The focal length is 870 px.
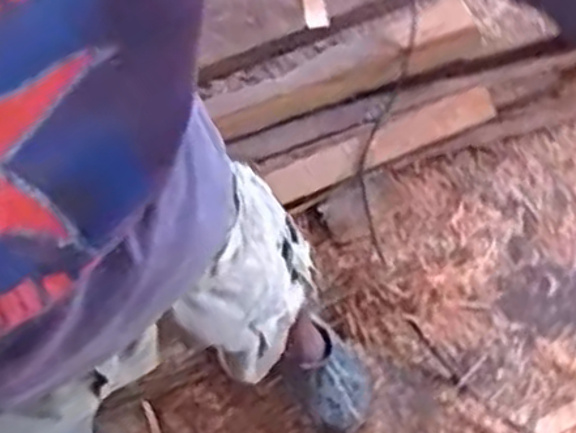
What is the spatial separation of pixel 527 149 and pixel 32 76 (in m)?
1.29

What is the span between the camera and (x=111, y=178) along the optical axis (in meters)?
0.45

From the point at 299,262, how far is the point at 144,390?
0.58 meters

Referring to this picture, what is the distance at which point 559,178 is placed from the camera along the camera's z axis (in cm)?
152.0

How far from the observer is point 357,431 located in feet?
4.49

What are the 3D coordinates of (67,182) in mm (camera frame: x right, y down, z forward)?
(-106, -16, 446)

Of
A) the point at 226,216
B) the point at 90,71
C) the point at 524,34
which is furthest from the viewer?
the point at 524,34

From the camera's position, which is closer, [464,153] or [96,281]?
[96,281]

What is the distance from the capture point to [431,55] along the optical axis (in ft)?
4.99

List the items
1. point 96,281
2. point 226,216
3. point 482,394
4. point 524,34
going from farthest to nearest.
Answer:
point 524,34 → point 482,394 → point 226,216 → point 96,281

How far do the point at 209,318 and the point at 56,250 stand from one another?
276 millimetres

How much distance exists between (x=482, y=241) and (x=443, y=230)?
7.2cm

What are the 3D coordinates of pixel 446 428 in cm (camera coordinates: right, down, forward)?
(26.1, 35.1, 139.7)

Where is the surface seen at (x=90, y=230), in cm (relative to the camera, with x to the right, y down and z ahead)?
(-10.2, 0.8, 47.7)

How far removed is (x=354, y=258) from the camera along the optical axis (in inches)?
58.37

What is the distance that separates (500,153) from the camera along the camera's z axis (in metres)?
1.54

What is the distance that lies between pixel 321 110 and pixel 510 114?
1.088ft

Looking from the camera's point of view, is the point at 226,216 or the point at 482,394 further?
the point at 482,394

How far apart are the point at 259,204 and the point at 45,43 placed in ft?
1.57

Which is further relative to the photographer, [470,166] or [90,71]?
[470,166]

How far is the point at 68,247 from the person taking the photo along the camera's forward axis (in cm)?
48.1

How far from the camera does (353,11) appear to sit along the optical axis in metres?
1.56

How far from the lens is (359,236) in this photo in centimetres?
148.7
